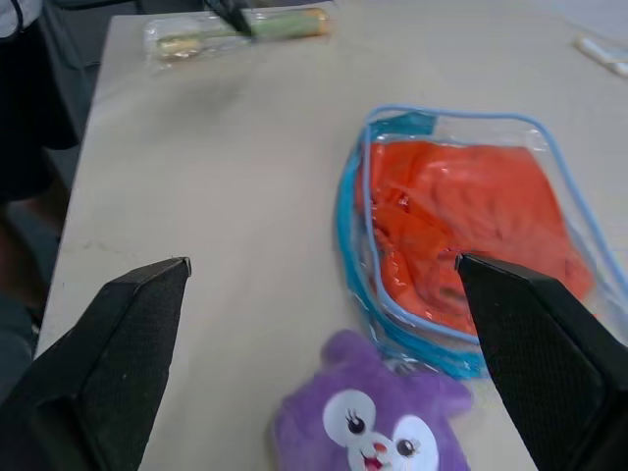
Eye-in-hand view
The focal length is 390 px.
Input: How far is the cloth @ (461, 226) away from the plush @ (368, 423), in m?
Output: Roughly 0.159 m in a straight line.
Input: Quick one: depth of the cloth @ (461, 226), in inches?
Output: About 10.7 in from the camera.
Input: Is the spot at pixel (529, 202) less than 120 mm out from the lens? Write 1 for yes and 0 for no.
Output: 0
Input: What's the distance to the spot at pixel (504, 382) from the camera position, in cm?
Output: Depth: 8.0 cm.
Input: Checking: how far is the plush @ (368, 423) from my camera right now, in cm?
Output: Maybe 16.7 cm.
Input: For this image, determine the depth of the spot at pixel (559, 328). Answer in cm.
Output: It's about 6.4 cm away.
